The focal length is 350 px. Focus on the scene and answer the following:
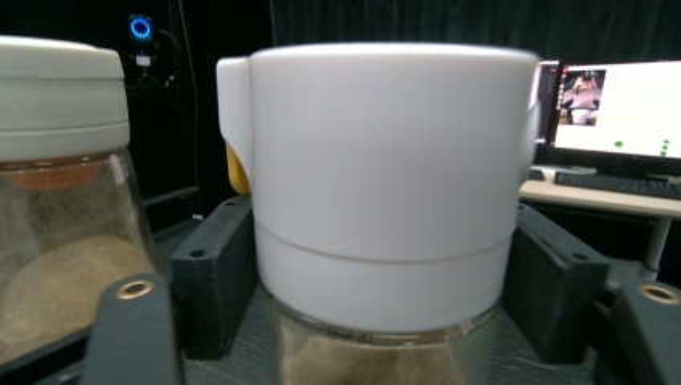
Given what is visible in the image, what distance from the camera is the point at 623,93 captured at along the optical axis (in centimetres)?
177.7

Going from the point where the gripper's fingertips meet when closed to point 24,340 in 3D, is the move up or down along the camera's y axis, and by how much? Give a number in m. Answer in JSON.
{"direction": "down", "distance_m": 0.045}

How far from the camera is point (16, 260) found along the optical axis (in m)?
0.115

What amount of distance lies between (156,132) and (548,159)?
2.065m

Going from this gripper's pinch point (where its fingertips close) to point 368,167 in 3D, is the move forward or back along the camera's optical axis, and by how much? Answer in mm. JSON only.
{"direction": "back", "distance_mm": 58}

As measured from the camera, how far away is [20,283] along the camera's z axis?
117 mm

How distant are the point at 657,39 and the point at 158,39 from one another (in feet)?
7.749

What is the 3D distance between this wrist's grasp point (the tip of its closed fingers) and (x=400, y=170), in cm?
5.9

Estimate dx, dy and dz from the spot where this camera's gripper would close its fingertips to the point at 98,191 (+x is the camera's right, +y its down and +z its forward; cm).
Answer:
(-9.4, -0.7, 1.1)

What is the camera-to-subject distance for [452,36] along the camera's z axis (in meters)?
2.241

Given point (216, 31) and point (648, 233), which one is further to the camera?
point (648, 233)

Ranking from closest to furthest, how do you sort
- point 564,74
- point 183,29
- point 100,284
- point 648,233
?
point 100,284 → point 183,29 → point 648,233 → point 564,74

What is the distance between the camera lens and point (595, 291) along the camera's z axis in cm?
6.5

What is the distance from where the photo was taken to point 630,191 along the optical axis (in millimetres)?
1459

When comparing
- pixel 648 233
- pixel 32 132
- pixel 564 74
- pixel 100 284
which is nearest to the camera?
pixel 32 132

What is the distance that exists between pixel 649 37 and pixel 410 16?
129.5 cm

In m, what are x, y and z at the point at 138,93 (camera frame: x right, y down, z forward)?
(-0.647, -0.317, 1.118)

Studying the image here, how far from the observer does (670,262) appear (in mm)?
1377

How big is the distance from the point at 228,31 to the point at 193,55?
5.49 inches

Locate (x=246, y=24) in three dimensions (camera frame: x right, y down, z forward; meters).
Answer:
(-0.299, -0.537, 1.114)

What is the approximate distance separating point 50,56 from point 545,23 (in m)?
2.486

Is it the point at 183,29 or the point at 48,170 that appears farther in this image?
the point at 183,29

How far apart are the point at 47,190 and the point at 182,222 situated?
215 millimetres

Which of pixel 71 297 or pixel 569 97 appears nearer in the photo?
pixel 71 297

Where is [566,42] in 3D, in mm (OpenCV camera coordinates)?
(1299, -861, 1990)

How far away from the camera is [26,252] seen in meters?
0.115

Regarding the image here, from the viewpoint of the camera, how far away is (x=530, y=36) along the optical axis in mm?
2059
